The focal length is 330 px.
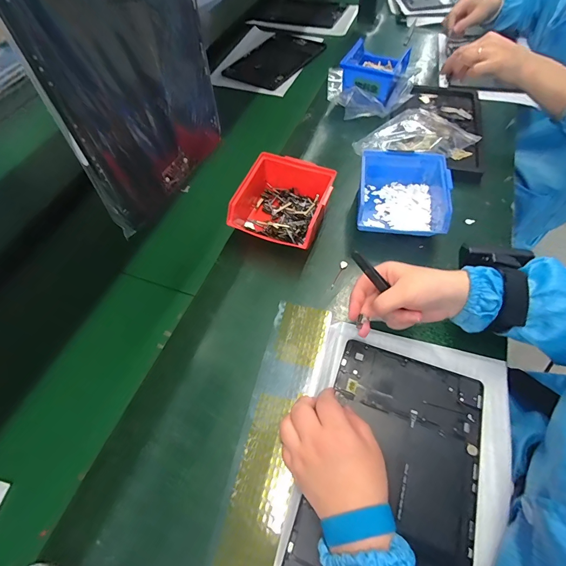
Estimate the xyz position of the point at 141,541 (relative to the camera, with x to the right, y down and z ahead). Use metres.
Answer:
(-0.133, 0.242, 0.311)

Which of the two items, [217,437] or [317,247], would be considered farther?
[317,247]

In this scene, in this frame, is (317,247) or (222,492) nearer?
(222,492)

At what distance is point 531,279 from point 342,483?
0.889 ft

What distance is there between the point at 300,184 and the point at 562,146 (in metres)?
0.583

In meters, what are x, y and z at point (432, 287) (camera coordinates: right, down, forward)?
(0.156, 0.005, 0.345)

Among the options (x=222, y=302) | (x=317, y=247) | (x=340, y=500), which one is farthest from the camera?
(x=317, y=247)

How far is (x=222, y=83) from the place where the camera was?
760 millimetres

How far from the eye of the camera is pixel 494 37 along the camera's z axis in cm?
51.7

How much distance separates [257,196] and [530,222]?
0.675m

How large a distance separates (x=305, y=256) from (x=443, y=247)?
0.200m

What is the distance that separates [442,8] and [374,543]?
3.650 feet

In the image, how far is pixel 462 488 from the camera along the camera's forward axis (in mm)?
321

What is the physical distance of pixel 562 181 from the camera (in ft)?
2.309

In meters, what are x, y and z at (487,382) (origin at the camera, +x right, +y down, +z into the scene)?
(0.229, 0.111, 0.370)

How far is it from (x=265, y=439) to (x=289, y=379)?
6.9 cm

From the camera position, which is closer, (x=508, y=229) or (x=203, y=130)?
(x=203, y=130)

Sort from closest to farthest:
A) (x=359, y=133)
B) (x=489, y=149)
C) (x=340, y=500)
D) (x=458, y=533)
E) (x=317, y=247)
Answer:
(x=340, y=500), (x=458, y=533), (x=317, y=247), (x=489, y=149), (x=359, y=133)

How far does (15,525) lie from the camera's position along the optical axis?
33.2 centimetres

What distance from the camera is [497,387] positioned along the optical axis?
36.8 centimetres

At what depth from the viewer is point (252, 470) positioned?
0.342 m

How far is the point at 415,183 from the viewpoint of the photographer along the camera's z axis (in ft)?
1.749

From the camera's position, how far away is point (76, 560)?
11.75 inches
